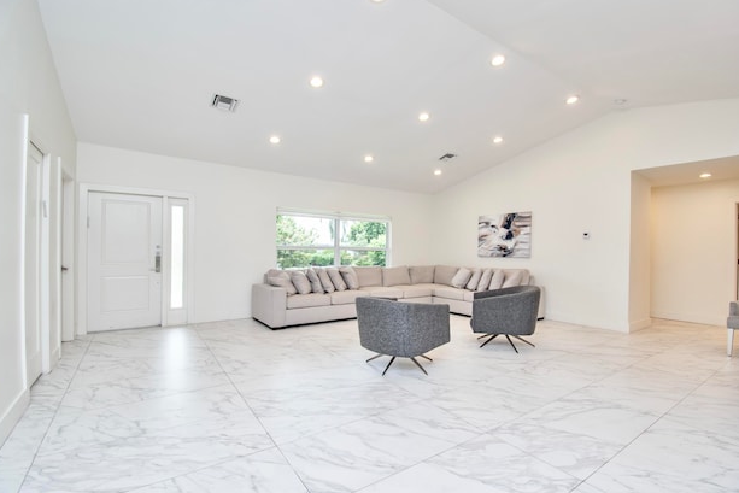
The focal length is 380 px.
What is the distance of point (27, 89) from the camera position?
2725 mm

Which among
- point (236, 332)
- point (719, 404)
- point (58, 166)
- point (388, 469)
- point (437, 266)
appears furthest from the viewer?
point (437, 266)

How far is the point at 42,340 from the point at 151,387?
3.76 feet

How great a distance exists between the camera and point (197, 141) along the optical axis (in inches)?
198

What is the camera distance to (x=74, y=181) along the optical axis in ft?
15.0

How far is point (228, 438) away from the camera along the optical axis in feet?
7.41

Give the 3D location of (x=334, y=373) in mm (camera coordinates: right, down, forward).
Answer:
(-325, 1178, 3497)

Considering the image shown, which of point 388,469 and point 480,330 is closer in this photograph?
point 388,469

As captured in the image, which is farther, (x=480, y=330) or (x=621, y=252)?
(x=621, y=252)

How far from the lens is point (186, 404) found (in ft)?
9.02

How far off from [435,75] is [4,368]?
4.37m

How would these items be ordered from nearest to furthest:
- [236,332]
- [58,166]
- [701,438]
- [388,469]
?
[388,469], [701,438], [58,166], [236,332]

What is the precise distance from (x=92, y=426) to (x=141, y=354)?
1678 mm

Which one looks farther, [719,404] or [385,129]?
[385,129]

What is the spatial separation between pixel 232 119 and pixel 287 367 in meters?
3.02

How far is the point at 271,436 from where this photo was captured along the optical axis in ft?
7.50

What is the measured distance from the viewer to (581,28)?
10.7 ft

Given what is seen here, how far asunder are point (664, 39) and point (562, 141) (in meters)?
2.89

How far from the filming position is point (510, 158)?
6863 millimetres

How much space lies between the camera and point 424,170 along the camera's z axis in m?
6.95

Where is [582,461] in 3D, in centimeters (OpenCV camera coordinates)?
(117, 118, 205)

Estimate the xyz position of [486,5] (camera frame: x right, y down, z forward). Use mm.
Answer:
(954, -1965, 3094)

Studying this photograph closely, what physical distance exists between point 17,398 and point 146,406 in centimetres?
77
